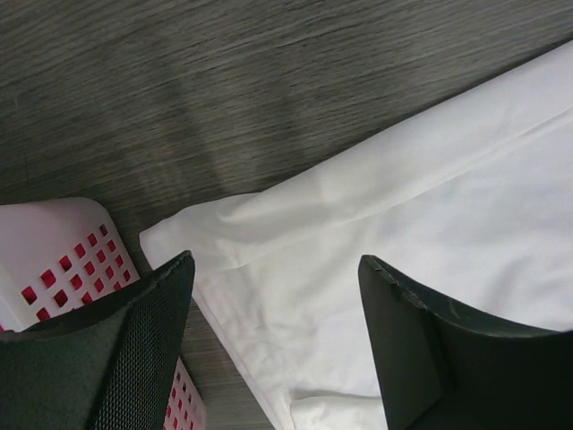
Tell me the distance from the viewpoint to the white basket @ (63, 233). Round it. about 17 cm
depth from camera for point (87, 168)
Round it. about 21 cm
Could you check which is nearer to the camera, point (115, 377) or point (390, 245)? point (115, 377)
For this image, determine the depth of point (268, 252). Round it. about 21 cm
